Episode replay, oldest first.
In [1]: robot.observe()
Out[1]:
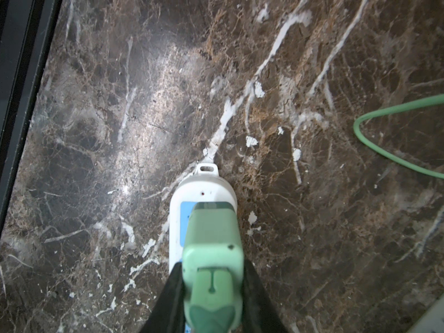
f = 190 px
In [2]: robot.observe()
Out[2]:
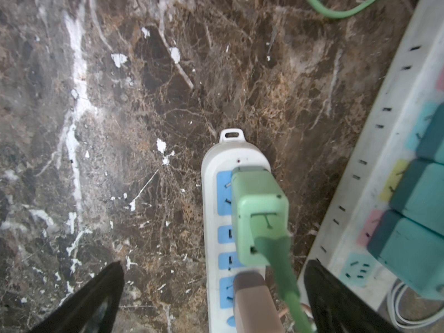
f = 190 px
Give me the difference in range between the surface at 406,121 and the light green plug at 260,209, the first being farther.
5.3cm

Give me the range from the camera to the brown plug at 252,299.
14.0cm

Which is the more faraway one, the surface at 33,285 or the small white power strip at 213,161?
the surface at 33,285

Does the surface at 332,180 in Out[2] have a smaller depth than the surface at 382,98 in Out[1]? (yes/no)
no

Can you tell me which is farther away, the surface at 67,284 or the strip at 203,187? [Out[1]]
the surface at 67,284

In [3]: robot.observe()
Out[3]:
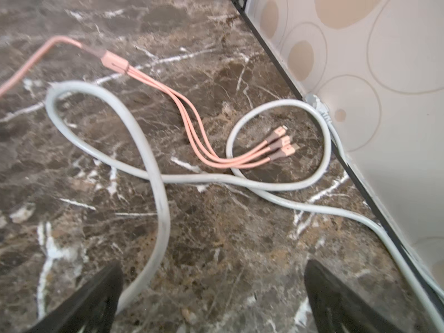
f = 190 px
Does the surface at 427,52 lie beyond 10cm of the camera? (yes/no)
yes

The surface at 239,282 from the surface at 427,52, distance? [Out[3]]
26.7cm

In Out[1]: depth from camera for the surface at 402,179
16.0cm

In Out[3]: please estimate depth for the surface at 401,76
21.0cm

